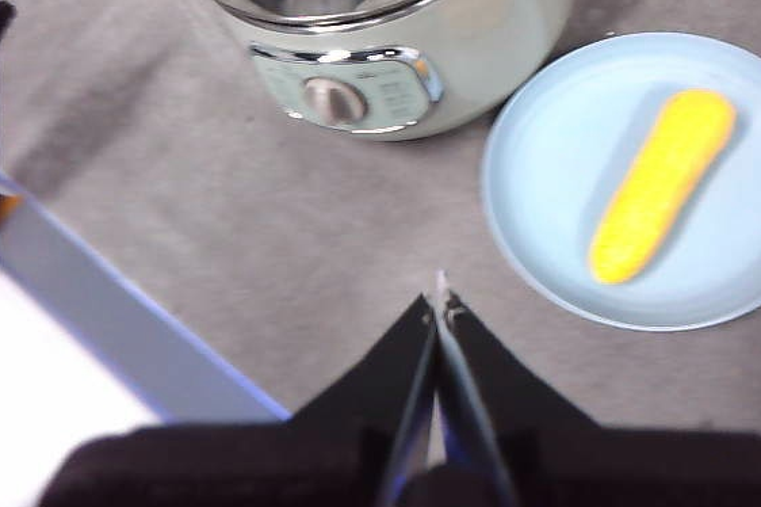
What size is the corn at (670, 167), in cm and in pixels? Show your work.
True size ≈ 13.2 cm
Edge pixels: (607, 282), (713, 91)
Size in the image = √((713 − 607)² + (282 − 91)²) = 218 px
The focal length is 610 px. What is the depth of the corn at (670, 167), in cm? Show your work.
Depth = focal length × true size ÷ size in the image = 610 × 13.2 ÷ 218 = 36.9 cm
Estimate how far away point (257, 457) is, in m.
0.054
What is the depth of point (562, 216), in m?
0.391
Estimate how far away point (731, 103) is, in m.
0.394
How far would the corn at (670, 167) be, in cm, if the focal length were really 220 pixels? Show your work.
Depth = focal length × true size ÷ size in the image = 220 × 13.2 ÷ 218 = 13.3 cm
